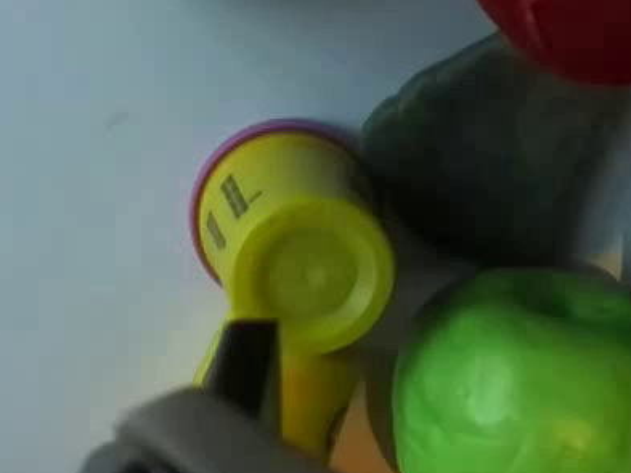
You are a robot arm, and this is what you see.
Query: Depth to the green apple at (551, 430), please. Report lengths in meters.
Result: 0.250 m
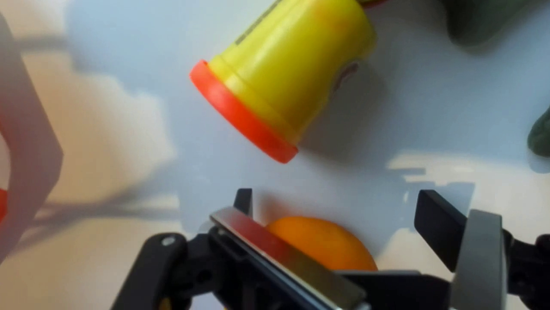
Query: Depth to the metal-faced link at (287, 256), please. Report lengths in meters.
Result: 0.090 m
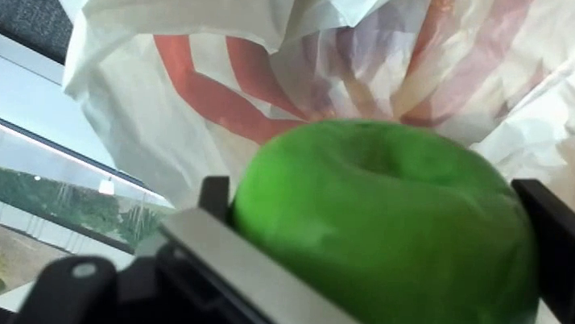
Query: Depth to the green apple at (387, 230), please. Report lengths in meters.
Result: 0.116 m
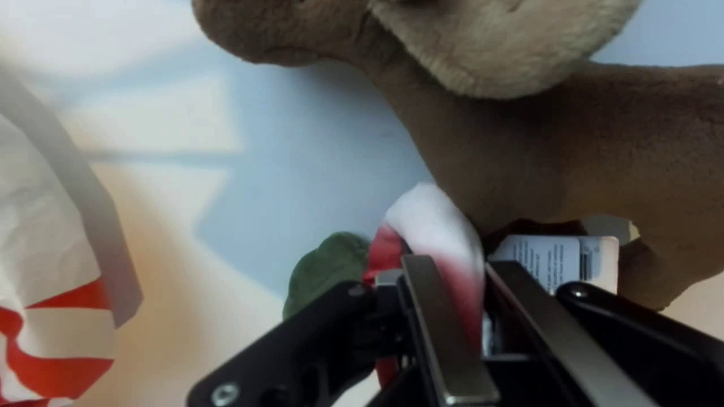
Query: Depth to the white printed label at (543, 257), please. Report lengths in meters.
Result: 0.156 m
